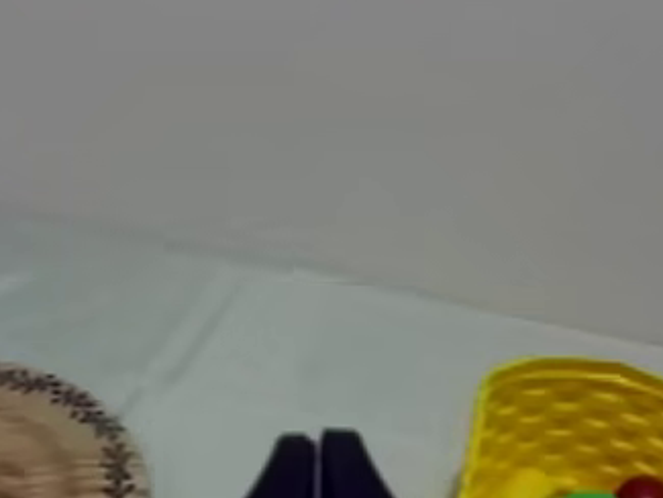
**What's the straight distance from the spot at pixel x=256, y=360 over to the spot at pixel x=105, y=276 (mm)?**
About 182 millimeters.

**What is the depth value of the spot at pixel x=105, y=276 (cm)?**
About 71.3 centimeters.

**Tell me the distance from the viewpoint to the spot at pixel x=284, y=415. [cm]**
About 57.5 centimeters.

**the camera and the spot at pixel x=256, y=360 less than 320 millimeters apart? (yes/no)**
No.

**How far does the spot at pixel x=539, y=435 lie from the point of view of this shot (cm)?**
About 50.8 centimeters.

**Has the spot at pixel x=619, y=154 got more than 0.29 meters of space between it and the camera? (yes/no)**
Yes.

